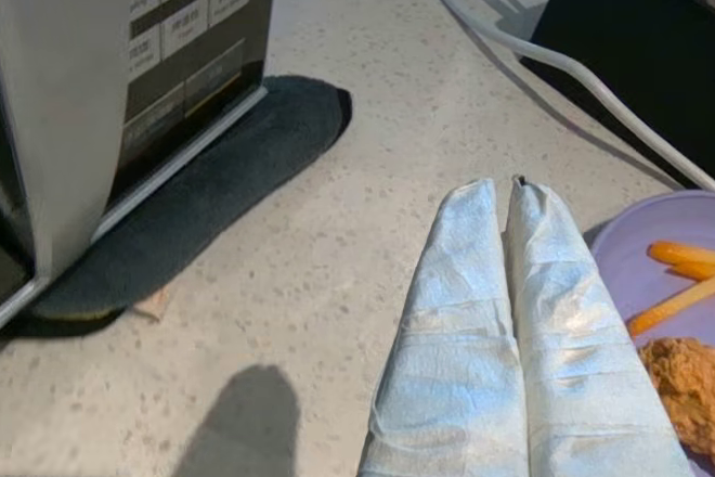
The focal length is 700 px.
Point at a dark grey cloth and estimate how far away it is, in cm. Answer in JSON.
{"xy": [295, 123], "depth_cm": 30.9}
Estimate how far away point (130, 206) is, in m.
0.25
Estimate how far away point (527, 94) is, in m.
0.41
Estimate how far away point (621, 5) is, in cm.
36.9
